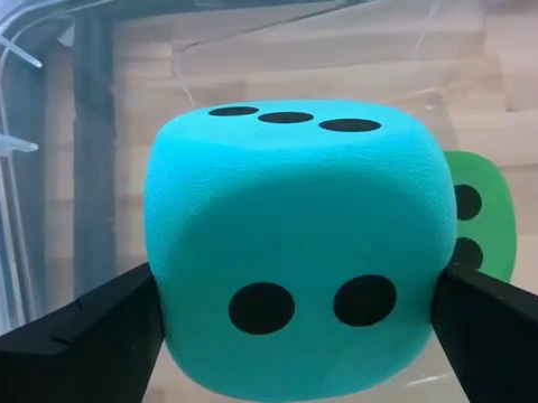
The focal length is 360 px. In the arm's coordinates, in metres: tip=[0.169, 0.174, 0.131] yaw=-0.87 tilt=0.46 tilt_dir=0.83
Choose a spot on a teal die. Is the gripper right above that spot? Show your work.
Teal die: at (296, 246)
Where the gripper would land: (300, 267)
Error right in the picture ~ -0.001 m
Error up in the picture ~ 0.006 m
Picture right, in the arm's axes = (cos(yaw), sin(yaw)) = (cos(-0.87), sin(-0.87)) = (0.645, -0.764)
Picture up, in the arm's axes = (-sin(yaw), cos(yaw)) = (0.764, 0.645)
Move = error right * picture right + error up * picture up = -0.001 * (0.645, -0.764) + 0.006 * (0.764, 0.645) = (0.004, 0.005) m
New position = tip + move = (0.169, 0.174) + (0.004, 0.005) = (0.173, 0.179) m
Distance to move = sqrt(0.004**2 + 0.005**2) = 0.006 m
Lined up (within 0.02 m)? 0.006 < 0.02, so yes
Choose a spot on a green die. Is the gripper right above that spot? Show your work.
Green die: at (482, 218)
Where the gripper would land: (300, 267)
Error right in the picture ~ 0.086 m
Error up in the picture ~ 0.019 m
Picture right, in the arm's axes = (cos(yaw), sin(yaw)) = (cos(-0.87), sin(-0.87)) = (0.645, -0.764)
Picture up, in the arm's axes = (-sin(yaw), cos(yaw)) = (0.764, 0.645)
Move = error right * picture right + error up * picture up = 0.086 * (0.645, -0.764) + 0.019 * (0.764, 0.645) = (0.070, -0.053) m
New position = tip + move = (0.169, 0.174) + (0.070, -0.053) = (0.239, 0.121) m
Distance to move = sqrt(0.070**2 + (-0.053)**2) = 0.088 m
Lined up (within 0.02 m)? 0.088 >= 0.02, so no
